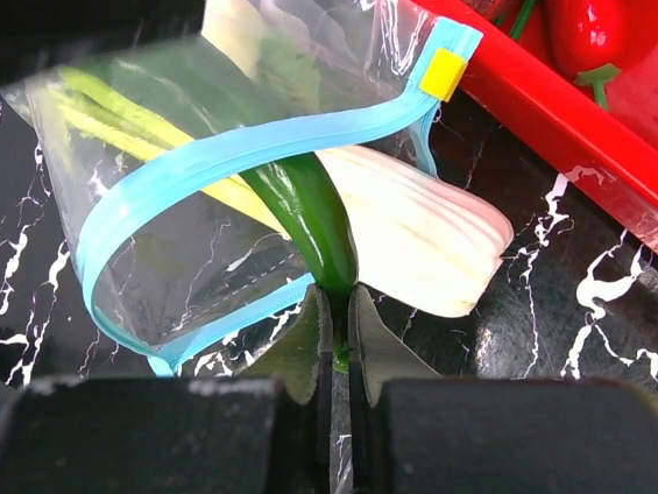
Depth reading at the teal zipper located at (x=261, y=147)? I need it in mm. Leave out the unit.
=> 115
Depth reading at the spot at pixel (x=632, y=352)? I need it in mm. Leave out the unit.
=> 203
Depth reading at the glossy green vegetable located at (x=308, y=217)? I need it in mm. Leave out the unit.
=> 126
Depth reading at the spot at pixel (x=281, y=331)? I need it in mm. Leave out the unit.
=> 245
